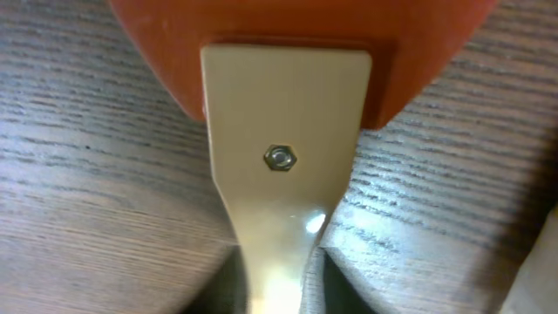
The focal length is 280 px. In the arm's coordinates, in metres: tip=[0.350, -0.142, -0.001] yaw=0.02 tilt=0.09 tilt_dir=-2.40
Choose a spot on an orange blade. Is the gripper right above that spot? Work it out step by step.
Orange blade: pixel (288, 25)
Going straight down, the gripper lands at: (275, 259)
Gap right in the image ≈ 0.003 m
Gap up in the image ≈ 0.072 m
Image right, in the arm's axes = (cos(yaw), sin(yaw)) = (cos(0.02), sin(0.02)) = (1.000, 0.020)
Image up, in the arm's axes = (-sin(yaw), cos(yaw)) = (-0.020, 1.000)
Move = gap right × image right + gap up × image up = 0.003 × (1.000, 0.020) + 0.072 × (-0.020, 1.000) = (0.002, 0.072) m
New position = tip + move = (0.350, -0.142) + (0.002, 0.072) = (0.352, -0.070) m
Distance to move = √(0.002² + 0.072²) = 0.072 m
Lined up (within 0.02 m)? 0.072 ≥ 0.02, so no
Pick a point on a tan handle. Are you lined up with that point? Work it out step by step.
Tan handle: pixel (283, 157)
Going straight down, the gripper lands at: (275, 259)
Gap right in the image ≈ 0.003 m
Gap up in the image ≈ 0.047 m
Image right, in the arm's axes = (cos(yaw), sin(yaw)) = (cos(0.02), sin(0.02)) = (1.000, 0.020)
Image up, in the arm's axes = (-sin(yaw), cos(yaw)) = (-0.020, 1.000)
Move = gap right × image right + gap up × image up = 0.003 × (1.000, 0.020) + 0.047 × (-0.020, 1.000) = (0.002, 0.047) m
New position = tip + move = (0.350, -0.142) + (0.002, 0.047) = (0.352, -0.095) m
Distance to move = √(0.002² + 0.047²) = 0.047 m
Lined up (within 0.02 m)? 0.047 ≥ 0.02, so no
